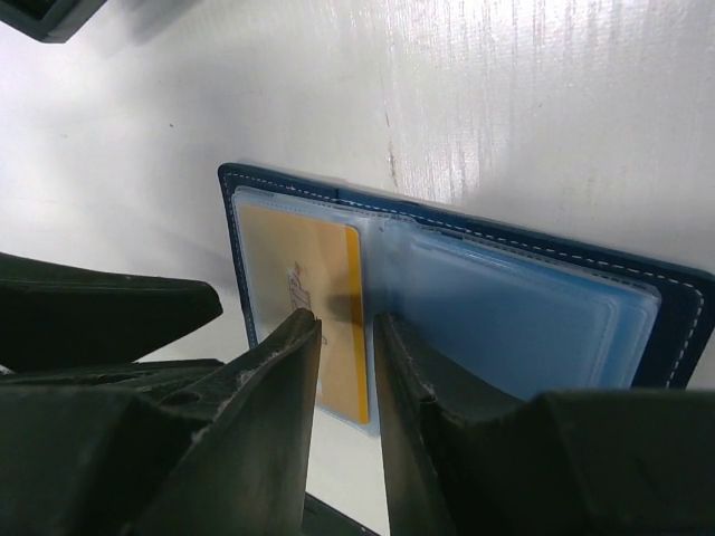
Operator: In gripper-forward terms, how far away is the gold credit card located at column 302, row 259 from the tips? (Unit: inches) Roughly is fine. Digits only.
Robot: 1
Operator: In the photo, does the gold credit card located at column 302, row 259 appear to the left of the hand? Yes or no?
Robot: yes
